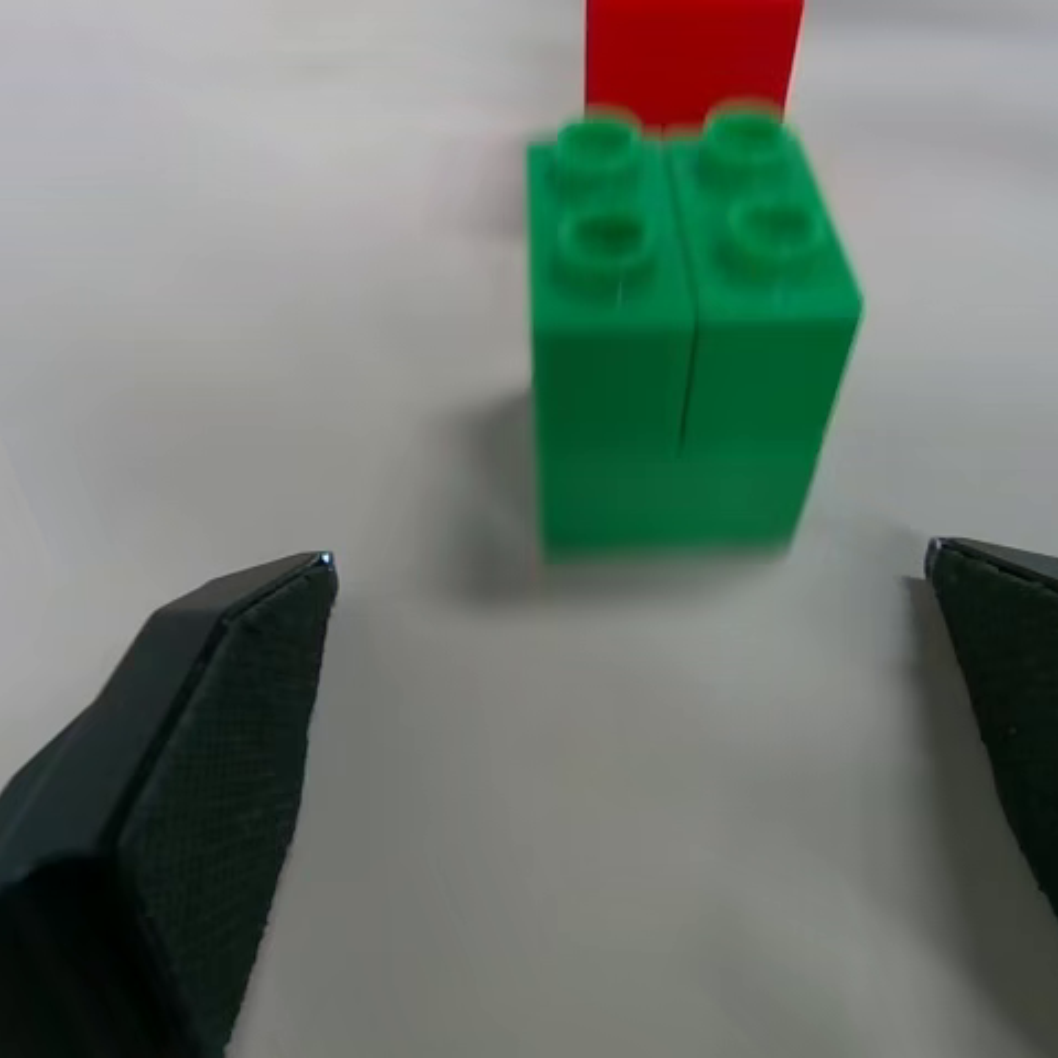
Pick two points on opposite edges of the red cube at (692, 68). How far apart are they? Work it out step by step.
Real span: about 3.0 cm
Endpoints: (585, 68), (792, 68)
Span in pixels = 792 - 585 = 207 px
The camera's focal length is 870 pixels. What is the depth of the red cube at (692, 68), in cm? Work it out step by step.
Depth = focal length * real span / span in pixels = 870 * 3.0 / 207 = 12.6 cm
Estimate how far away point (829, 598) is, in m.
0.10
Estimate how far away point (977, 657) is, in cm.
8.9
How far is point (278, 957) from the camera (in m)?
0.08
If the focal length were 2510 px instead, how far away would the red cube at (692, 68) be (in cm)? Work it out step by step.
Depth = focal length * real span / span in pixels = 2510 * 3.0 / 207 = 36.4 cm
